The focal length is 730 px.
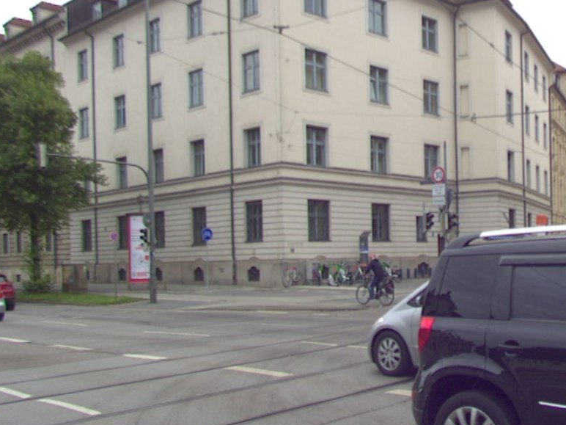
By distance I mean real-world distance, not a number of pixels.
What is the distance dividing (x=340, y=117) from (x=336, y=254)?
777 centimetres

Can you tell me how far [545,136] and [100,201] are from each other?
37.5m

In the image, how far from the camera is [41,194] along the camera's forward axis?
134 feet

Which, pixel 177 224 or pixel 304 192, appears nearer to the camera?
pixel 304 192

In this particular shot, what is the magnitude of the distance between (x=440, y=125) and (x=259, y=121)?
45.6 ft

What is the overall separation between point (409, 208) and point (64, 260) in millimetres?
28962

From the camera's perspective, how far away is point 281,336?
17533 mm

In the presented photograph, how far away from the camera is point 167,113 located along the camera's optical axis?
1935 inches

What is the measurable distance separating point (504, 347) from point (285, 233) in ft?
117

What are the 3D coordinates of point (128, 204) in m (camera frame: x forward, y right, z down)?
(52.93, -10.21, -0.47)

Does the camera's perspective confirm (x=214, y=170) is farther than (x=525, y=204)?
No

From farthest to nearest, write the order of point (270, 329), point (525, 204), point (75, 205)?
point (525, 204), point (75, 205), point (270, 329)

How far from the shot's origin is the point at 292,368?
11165mm

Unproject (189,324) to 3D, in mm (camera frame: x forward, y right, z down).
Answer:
(23670, -2841, 3410)

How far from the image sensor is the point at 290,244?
131ft

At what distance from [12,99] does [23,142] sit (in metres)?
2.48

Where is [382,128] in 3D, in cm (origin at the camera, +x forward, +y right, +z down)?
(4515, 617, -507)

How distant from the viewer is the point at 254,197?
41.7 meters

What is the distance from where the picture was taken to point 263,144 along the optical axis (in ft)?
135

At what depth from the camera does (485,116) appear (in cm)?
4811

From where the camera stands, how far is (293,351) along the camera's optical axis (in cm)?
1354

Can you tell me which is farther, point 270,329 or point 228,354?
point 270,329

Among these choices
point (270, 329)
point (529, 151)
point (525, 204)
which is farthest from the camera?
point (529, 151)
